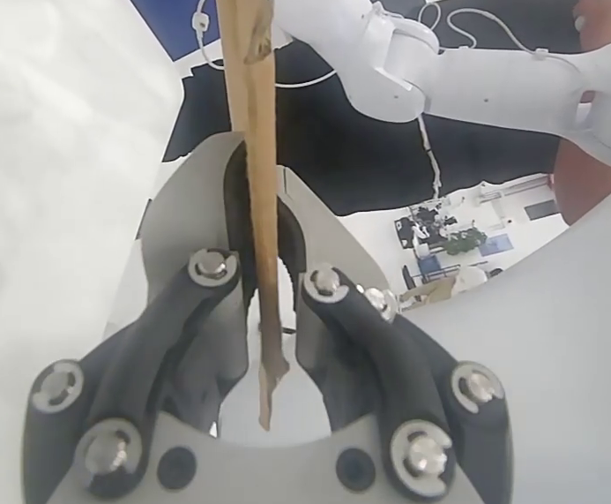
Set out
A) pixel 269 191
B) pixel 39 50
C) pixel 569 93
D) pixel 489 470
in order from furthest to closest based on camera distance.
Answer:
1. pixel 569 93
2. pixel 39 50
3. pixel 269 191
4. pixel 489 470

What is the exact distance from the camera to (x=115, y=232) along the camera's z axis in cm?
41.2

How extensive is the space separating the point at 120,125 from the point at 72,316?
226 mm

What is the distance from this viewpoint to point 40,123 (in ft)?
1.14

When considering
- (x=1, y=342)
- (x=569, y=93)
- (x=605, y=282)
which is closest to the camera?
(x=1, y=342)

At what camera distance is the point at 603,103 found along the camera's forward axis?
1.421 ft

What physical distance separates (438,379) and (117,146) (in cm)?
45.2

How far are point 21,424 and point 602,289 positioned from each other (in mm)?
412

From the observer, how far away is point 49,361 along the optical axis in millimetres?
314

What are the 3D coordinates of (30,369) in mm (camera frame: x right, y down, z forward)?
(-196, 85, 299)

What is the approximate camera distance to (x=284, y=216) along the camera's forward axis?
0.387 feet

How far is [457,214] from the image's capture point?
6459 millimetres

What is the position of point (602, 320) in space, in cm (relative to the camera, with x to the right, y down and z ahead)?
(20.3, 4.7, 30.9)

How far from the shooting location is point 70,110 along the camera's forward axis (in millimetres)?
384

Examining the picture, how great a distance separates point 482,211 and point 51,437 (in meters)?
6.91

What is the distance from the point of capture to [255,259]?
11.6cm

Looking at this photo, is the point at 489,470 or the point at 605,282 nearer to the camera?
the point at 489,470

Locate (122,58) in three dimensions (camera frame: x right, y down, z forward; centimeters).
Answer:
(-23.0, -24.0, 48.3)

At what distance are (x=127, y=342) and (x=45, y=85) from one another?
0.39 m

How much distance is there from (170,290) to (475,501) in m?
0.06

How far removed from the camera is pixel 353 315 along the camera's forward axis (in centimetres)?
8.8

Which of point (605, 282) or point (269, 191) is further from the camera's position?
point (605, 282)

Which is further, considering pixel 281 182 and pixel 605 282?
pixel 605 282
